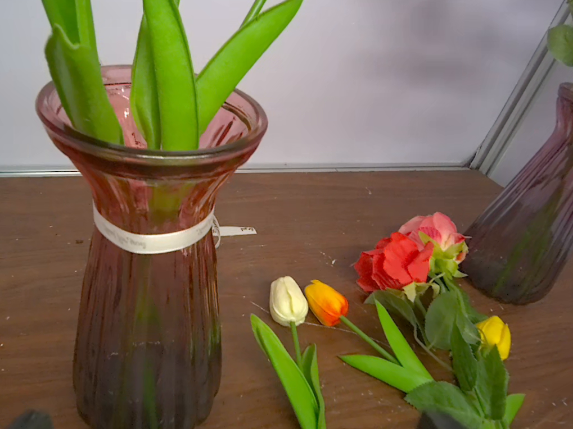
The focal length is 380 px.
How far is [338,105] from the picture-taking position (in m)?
0.624

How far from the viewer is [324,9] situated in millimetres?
521

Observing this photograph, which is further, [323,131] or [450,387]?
[323,131]

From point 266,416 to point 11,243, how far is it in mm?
290

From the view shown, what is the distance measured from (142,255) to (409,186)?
57.5cm

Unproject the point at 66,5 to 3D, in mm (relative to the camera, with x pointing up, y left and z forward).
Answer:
(68, 76, 119)

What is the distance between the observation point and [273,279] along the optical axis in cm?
41.3

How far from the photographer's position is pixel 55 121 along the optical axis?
0.422ft

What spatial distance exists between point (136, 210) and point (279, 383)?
0.726 ft

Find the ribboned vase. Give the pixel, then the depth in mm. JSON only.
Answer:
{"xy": [152, 334], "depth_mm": 194}

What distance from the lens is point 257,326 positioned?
31.4cm

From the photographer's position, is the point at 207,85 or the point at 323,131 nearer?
the point at 207,85

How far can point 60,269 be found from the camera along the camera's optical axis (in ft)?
1.116

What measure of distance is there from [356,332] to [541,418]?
0.553 ft

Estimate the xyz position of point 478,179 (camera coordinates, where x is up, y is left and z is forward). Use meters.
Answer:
(0.063, -0.350, 0.770)

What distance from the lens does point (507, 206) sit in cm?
46.1

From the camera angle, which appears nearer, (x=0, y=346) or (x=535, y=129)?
(x=0, y=346)

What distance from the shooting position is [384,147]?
2.360 feet
